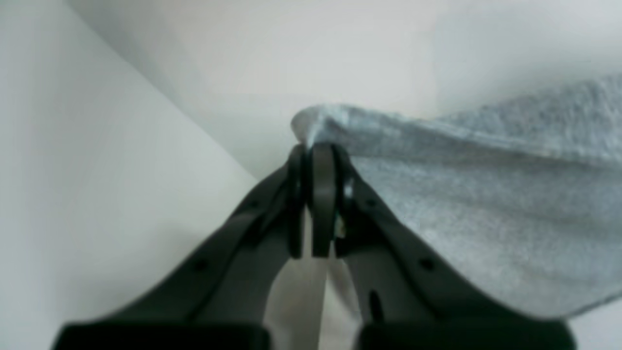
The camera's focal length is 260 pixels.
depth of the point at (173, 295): 2 inches.
